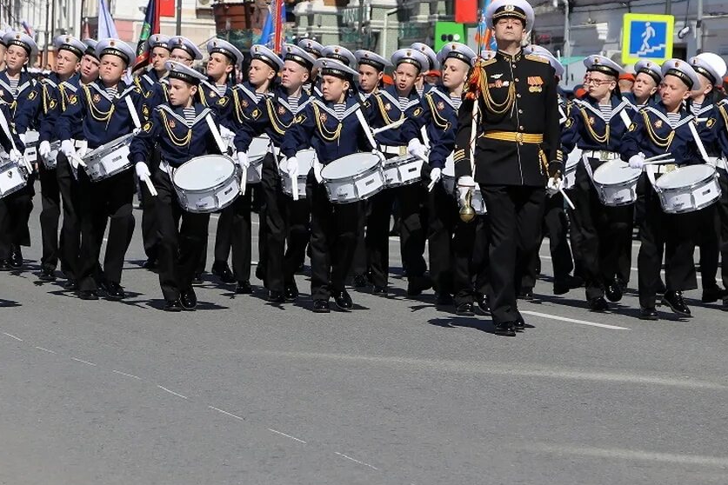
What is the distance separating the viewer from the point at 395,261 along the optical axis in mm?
19299

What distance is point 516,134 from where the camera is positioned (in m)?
12.8

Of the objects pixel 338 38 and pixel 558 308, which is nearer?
pixel 558 308

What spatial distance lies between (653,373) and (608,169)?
360 cm

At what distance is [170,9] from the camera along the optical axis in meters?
77.0

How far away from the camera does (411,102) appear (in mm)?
15361

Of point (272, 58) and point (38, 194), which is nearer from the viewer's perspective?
point (272, 58)

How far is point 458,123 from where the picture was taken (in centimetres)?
1300

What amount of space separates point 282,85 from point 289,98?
11cm

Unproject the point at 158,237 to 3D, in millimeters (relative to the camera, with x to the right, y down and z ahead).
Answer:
(-1391, -32, 13985)

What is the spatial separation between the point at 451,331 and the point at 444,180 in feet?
6.41

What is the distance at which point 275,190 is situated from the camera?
14563 mm

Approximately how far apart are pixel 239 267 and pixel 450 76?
215 cm

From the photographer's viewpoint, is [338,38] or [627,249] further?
[338,38]

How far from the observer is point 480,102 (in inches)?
506

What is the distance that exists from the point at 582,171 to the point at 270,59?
2.43m

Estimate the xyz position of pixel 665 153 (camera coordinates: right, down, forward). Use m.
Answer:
(2.11, -0.62, 14.39)

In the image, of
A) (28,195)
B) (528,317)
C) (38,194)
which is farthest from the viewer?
(38,194)

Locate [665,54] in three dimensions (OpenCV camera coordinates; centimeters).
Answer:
(432, -270, 2949)

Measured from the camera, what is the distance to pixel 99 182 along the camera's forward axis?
1480cm

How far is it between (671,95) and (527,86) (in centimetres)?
208

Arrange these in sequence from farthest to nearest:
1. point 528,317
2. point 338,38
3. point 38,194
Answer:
point 338,38
point 38,194
point 528,317

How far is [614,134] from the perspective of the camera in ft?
48.1
